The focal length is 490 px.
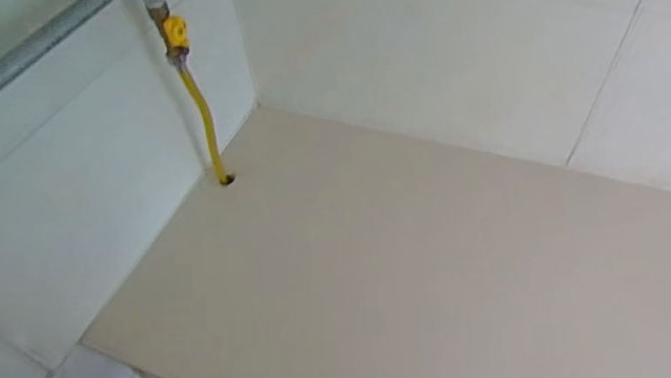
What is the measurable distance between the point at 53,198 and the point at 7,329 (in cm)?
18.9

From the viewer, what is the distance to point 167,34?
60.3 centimetres

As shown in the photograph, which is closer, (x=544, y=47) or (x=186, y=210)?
(x=544, y=47)

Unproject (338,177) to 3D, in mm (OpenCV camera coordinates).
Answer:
(7, -23, 937)

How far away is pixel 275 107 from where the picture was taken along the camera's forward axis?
3.245 ft

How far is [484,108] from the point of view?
84.9cm

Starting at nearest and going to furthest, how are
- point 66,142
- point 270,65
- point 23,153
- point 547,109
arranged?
point 23,153 < point 66,142 < point 547,109 < point 270,65

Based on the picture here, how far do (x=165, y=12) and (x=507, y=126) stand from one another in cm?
58.1

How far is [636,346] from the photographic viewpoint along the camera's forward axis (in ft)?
2.071

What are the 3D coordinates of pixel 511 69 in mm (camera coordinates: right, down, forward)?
(284, -194, 783)

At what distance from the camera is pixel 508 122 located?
0.843 m

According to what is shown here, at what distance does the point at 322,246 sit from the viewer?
2.938ft

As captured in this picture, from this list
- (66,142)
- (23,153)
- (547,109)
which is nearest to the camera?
(23,153)

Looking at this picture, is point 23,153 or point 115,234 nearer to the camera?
point 23,153

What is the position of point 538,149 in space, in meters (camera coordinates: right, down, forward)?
(0.349, -0.068, 0.839)

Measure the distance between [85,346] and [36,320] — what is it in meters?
0.089

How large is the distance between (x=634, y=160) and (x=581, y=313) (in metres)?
0.293

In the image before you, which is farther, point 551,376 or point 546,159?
point 546,159

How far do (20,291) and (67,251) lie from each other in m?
0.105

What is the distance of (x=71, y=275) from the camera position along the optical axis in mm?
707

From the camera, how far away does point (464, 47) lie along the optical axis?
80.3 centimetres

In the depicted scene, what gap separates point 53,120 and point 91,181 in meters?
0.111

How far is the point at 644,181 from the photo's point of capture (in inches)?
31.63
